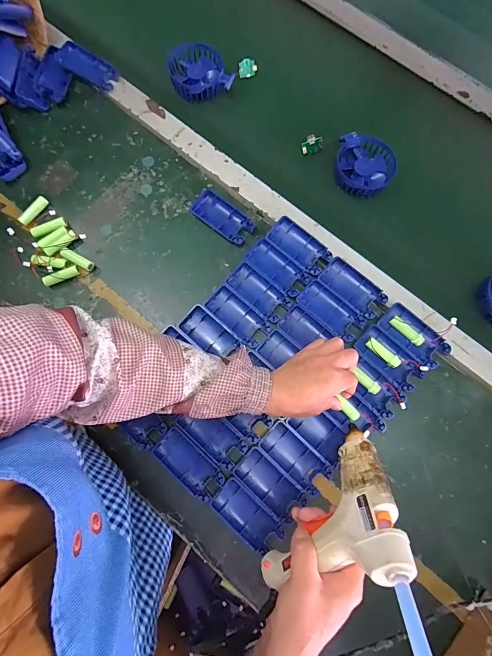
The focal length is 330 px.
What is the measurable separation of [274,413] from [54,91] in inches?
23.98

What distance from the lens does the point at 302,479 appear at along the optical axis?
16.10 inches

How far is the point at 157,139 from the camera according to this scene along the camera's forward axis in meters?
0.515

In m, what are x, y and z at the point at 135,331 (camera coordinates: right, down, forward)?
(-0.116, 0.003, 0.343)

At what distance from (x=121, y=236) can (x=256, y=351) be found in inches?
10.46

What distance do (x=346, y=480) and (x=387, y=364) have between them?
170mm

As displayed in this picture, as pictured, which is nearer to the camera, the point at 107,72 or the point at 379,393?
the point at 379,393

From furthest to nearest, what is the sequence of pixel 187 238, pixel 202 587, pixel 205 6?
pixel 205 6 → pixel 202 587 → pixel 187 238

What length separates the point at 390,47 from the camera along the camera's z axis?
1.867 ft

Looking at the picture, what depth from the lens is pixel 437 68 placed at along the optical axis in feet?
1.824

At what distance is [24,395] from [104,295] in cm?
24.5

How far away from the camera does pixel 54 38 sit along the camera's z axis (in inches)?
20.70

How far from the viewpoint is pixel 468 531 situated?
15.79 inches

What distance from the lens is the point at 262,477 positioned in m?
0.415

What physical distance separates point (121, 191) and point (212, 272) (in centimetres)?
19.6

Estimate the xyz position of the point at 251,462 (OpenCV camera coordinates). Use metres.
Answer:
(0.007, 0.173, 0.419)

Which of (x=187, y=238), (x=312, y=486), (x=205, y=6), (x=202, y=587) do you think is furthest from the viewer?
(x=205, y=6)

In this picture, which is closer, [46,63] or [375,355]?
[375,355]

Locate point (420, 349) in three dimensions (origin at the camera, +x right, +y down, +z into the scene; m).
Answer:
(0.233, 0.028, 0.434)

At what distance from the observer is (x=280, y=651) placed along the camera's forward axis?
0.269 meters

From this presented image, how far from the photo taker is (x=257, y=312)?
44.8 centimetres

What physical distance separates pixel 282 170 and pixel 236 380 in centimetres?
38.7
